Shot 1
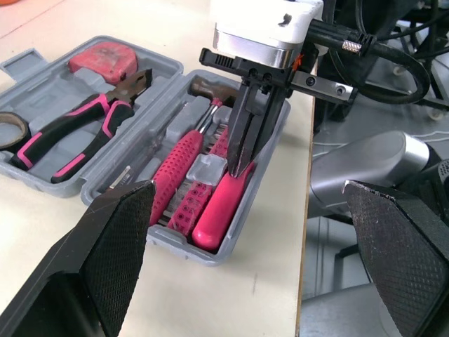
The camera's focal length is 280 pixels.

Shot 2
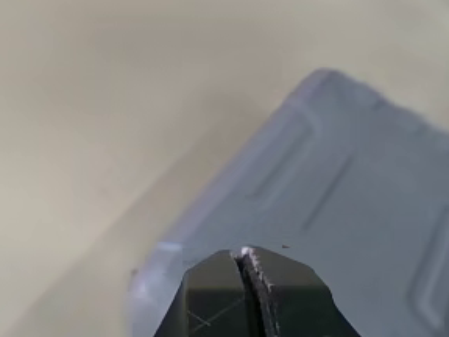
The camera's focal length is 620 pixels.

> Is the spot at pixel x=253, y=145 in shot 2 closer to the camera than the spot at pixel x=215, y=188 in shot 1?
no
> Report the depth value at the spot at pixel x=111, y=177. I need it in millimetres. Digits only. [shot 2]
281
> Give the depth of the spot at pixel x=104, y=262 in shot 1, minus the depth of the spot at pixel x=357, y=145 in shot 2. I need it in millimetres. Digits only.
-239
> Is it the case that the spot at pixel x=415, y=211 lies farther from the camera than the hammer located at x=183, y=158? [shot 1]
no
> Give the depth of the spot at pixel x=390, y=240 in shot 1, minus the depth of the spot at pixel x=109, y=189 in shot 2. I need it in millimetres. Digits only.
-202
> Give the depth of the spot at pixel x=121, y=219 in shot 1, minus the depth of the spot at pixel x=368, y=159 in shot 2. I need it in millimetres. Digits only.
-226
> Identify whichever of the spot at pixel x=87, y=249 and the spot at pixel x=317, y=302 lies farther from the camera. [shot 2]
spot at pixel x=87, y=249
